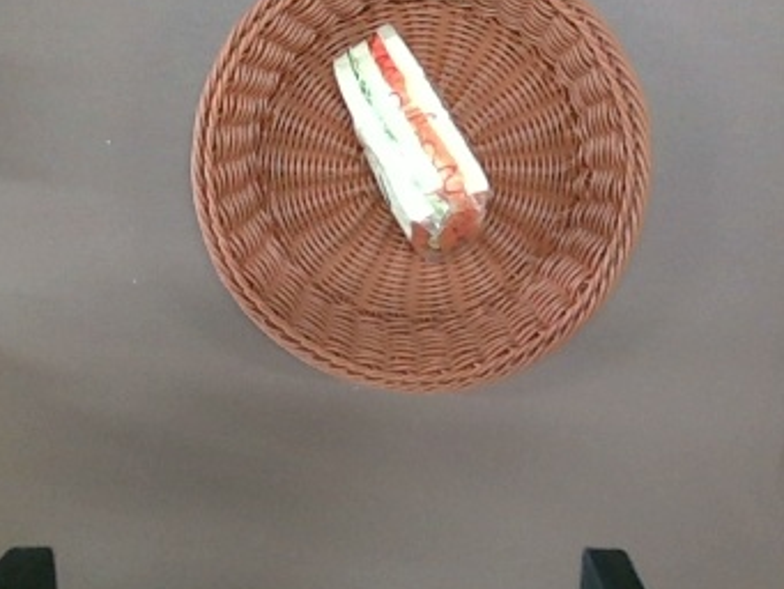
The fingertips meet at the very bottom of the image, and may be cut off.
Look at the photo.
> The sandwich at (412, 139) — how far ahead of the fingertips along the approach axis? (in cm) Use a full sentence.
In the gripper's forward direction, the gap from the tips to the sandwich at (412, 139) measures 37.3 cm.
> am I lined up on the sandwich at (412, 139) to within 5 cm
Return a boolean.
false
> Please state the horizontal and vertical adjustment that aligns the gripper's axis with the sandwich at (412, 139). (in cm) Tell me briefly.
Go 2.6 cm to the right and 7.2 cm up.
